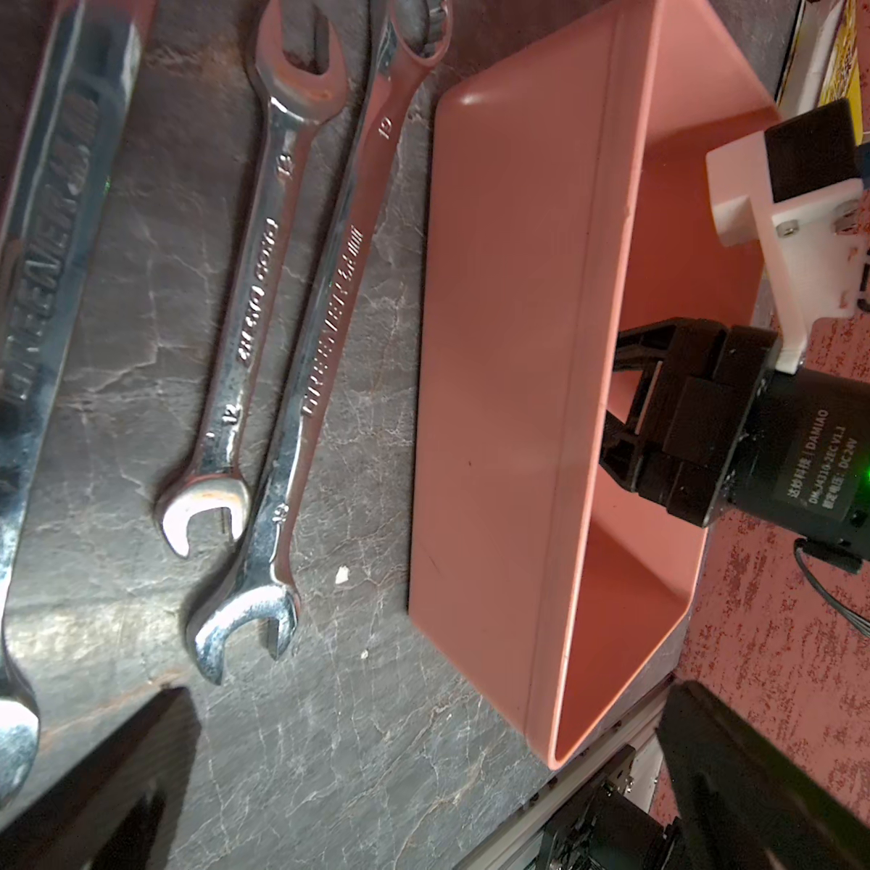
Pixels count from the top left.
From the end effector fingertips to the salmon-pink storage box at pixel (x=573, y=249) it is 0.115m.
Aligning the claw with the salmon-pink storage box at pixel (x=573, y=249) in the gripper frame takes 0.041m right and 0.069m up.
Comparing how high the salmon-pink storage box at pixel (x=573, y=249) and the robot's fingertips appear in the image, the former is higher.
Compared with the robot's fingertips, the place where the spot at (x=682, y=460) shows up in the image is higher.
